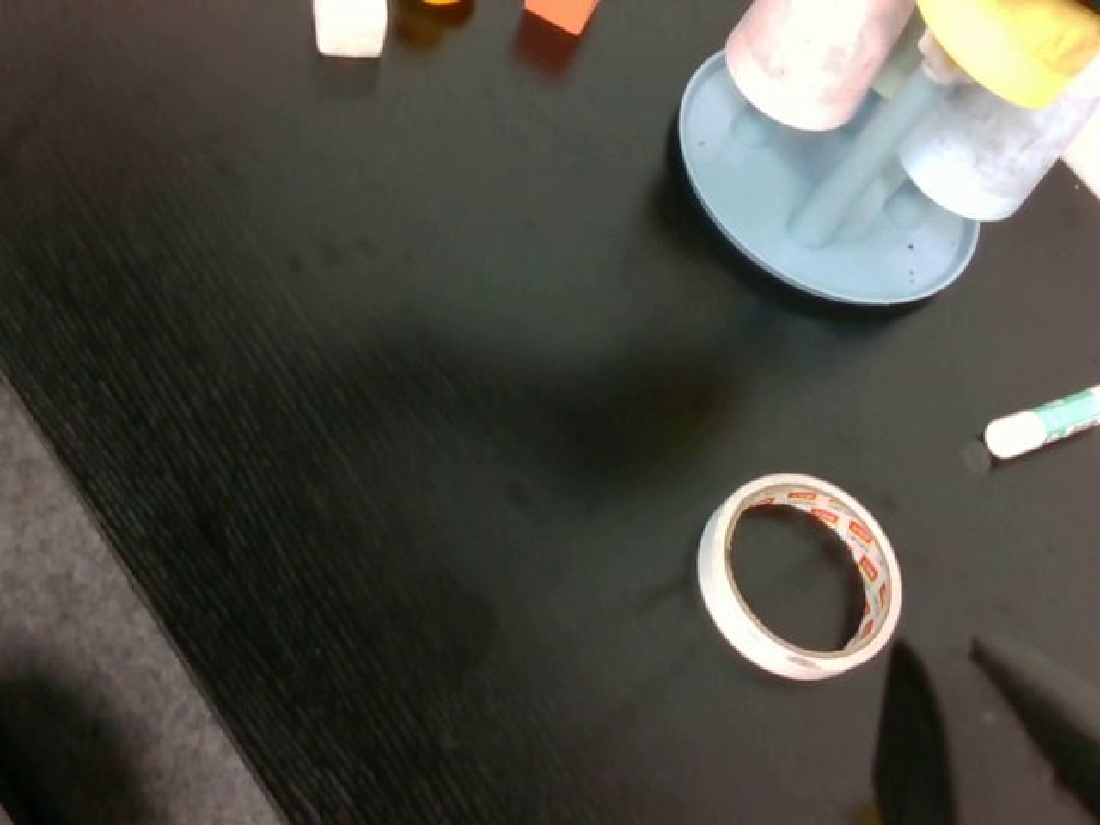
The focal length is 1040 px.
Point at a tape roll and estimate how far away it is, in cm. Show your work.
Location: (800, 576)
Endpoints: (724, 502), (875, 653)
Apparent size = √((875 - 724)² + (653 - 502)²) = 214 px
True size ≈ 9.1 cm
Depth = focal length × true size / apparent size = 1040 × 9.1 / 214 = 44.2 cm
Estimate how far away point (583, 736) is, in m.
0.42
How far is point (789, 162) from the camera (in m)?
0.58
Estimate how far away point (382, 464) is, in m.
0.44
